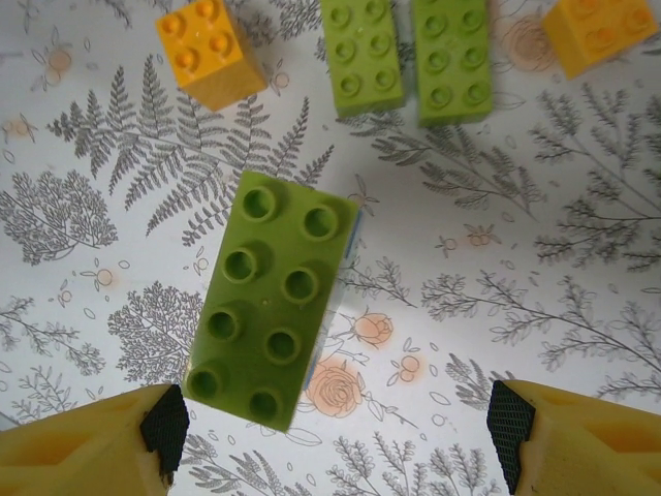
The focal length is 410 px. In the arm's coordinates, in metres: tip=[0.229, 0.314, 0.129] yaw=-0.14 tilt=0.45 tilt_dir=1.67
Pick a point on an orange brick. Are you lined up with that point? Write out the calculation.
Orange brick: at (210, 52)
Going straight down, the gripper lands at: (361, 317)
Offset right in the image ≈ -0.059 m
Offset up in the image ≈ 0.120 m
Image right, in the arm's axes = (cos(yaw), sin(yaw)) = (cos(-0.14), sin(-0.14)) = (0.990, -0.140)
Image up, in the arm's axes = (-sin(yaw), cos(yaw)) = (0.140, 0.990)
Move = offset right · image right + offset up · image up = -0.059 · (0.990, -0.140) + 0.120 · (0.140, 0.990) = (-0.042, 0.127) m
New position = tip + move = (0.229, 0.314) + (-0.042, 0.127) = (0.187, 0.441) m
Length of the move = √((-0.042)² + 0.127²) = 0.134 m
Lined up (within 0.02 m)? 0.134 ≥ 0.02, so no
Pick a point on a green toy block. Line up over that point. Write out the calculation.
Green toy block: at (272, 299)
Going straight down, the gripper lands at: (361, 317)
Offset right in the image ≈ -0.017 m
Offset up in the image ≈ 0.023 m
Image right, in the arm's axes = (cos(yaw), sin(yaw)) = (cos(-0.14), sin(-0.14)) = (0.990, -0.140)
Image up, in the arm's axes = (-sin(yaw), cos(yaw)) = (0.140, 0.990)
Move = offset right · image right + offset up · image up = -0.017 · (0.990, -0.140) + 0.023 · (0.140, 0.990) = (-0.014, 0.025) m
New position = tip + move = (0.229, 0.314) + (-0.014, 0.025) = (0.215, 0.339) m
Length of the move = √((-0.014)² + 0.025²) = 0.029 m
Already lined up (within 0.02 m)? 0.029 ≥ 0.02, so no
